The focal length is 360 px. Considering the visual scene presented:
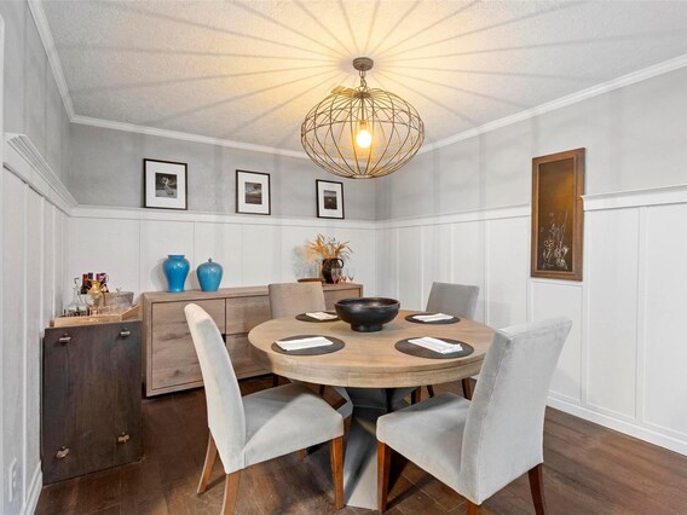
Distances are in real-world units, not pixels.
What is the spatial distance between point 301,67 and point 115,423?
7.72 ft

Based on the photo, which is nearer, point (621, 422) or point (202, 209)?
point (621, 422)

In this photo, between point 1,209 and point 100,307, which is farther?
point 100,307

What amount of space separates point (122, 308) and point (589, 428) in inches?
126

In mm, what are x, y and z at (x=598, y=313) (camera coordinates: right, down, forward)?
(1804, 399, 2499)

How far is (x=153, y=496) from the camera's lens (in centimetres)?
178

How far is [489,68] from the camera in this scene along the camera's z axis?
7.31 ft

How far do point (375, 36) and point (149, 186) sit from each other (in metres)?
2.48

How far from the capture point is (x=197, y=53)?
2.09m

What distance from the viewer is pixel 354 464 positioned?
76.0 inches

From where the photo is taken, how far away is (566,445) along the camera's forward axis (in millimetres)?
2207

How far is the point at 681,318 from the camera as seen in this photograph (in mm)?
2125

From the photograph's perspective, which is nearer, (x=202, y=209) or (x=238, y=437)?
(x=238, y=437)

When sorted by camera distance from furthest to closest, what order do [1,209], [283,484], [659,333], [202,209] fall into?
[202,209] > [659,333] > [283,484] > [1,209]

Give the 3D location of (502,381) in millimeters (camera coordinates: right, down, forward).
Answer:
(533, 415, 1188)

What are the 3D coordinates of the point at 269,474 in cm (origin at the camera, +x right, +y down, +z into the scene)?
(-40, 118, 196)

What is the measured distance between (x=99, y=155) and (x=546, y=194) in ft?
12.3

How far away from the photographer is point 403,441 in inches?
58.6

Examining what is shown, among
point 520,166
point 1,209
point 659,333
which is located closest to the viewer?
point 1,209

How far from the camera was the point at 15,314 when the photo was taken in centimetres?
142

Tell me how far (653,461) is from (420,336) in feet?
5.13

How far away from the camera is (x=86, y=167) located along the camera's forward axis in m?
3.12

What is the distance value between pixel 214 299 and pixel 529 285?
2.67 metres
